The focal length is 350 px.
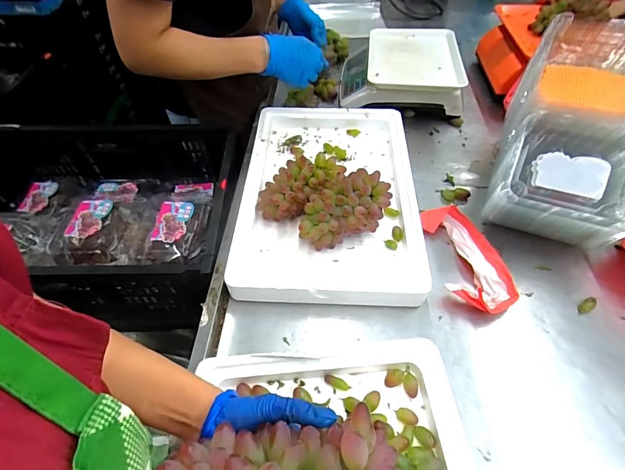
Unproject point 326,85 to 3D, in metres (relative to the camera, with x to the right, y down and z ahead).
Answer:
(0.035, -0.367, 0.868)

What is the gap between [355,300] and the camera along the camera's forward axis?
1.657ft

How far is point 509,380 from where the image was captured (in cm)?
46.2

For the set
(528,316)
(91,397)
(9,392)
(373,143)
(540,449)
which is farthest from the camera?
(373,143)

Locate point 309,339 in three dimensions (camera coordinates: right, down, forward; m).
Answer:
(-0.004, 0.144, 0.489)

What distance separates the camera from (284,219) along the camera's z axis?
586 mm

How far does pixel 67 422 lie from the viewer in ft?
0.51

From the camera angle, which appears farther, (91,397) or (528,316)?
(528,316)

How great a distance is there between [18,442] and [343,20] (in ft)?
5.59

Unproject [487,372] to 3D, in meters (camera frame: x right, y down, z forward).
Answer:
(0.231, 0.181, 0.467)

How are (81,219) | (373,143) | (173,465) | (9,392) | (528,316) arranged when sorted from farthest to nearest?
(373,143)
(81,219)
(528,316)
(173,465)
(9,392)

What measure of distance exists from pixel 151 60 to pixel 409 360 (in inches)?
23.00

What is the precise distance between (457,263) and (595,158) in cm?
24.8

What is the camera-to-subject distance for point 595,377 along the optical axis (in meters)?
0.46

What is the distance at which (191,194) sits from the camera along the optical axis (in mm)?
769

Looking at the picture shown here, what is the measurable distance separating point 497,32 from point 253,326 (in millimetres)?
977

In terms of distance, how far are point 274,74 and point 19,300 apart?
614 mm

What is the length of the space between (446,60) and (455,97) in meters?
0.09

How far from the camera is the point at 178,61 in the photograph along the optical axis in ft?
1.85

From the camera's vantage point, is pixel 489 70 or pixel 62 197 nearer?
pixel 62 197

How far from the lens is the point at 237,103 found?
0.73 meters

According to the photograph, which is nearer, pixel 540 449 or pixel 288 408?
pixel 288 408

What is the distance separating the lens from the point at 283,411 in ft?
0.84
